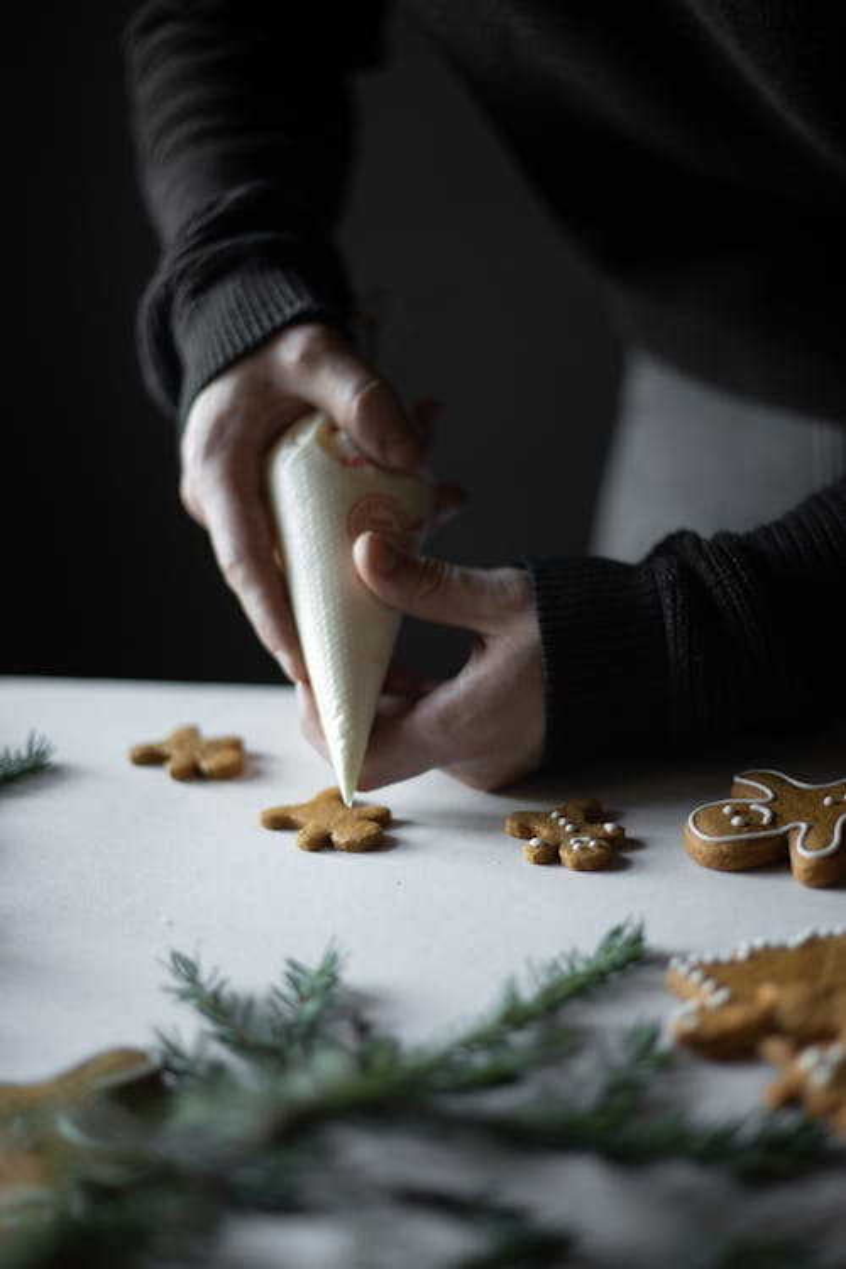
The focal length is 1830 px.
**Question:** In the actual world, the star-shaped cookie at pixel (192, 755) is how far from the small gingerbread cookie at pixel (330, 823)?
**Answer:** 10.8 cm

**Question:** Need depth of the star-shaped cookie at pixel (192, 755) from the camera.
**Answer:** 94.4 cm

**Question:** From the camera, how far is the piping bag at pixel (332, 579)?
**Answer:** 91.3 cm

**Question:** From where this photo was taken, how far away is the small gingerbread cookie at pixel (330, 823)?
**Answer:** 87.2 cm

**Question:** Could you figure out which of the point at (241, 114) and the point at (427, 1002) is farther away?
**Answer:** the point at (241, 114)

